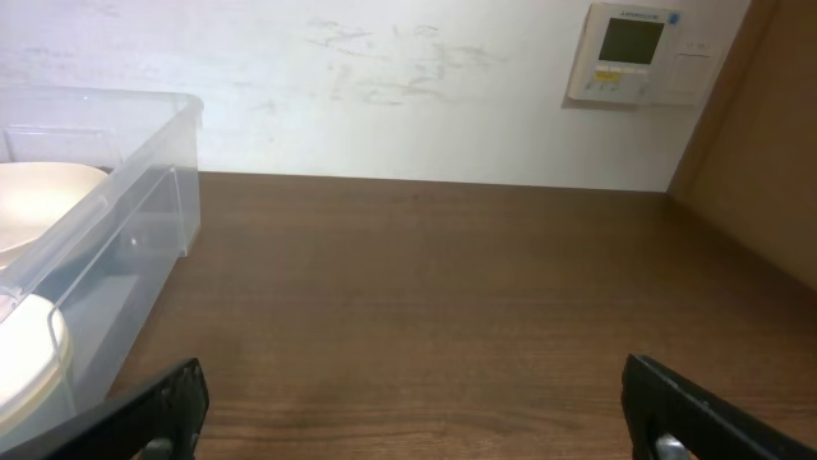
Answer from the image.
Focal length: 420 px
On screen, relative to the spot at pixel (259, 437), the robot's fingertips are higher.
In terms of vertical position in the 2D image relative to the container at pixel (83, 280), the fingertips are further down.
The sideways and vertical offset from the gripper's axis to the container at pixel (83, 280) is 17.7 centimetres left and 4.8 centimetres down.
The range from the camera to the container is 22.5 centimetres.
